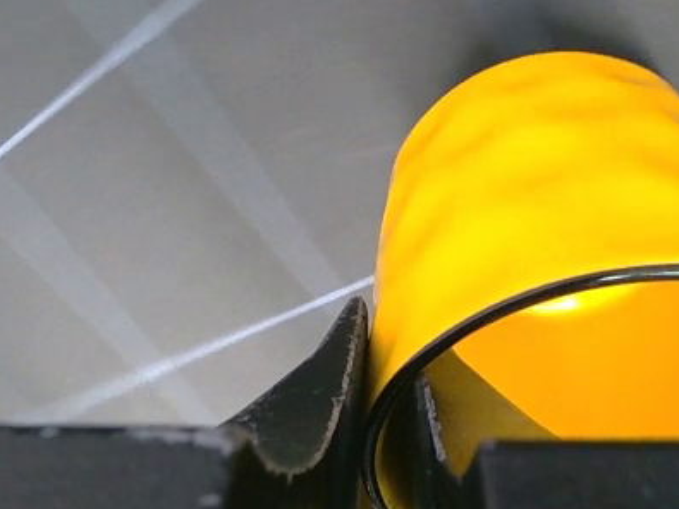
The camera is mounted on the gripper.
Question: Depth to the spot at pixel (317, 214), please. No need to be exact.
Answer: About 233mm from the camera.

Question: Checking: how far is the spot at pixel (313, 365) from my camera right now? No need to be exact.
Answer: 106mm from the camera.

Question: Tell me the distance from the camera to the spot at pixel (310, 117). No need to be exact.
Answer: 212mm from the camera.

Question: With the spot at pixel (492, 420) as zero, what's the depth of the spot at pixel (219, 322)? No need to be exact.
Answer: 196mm farther.

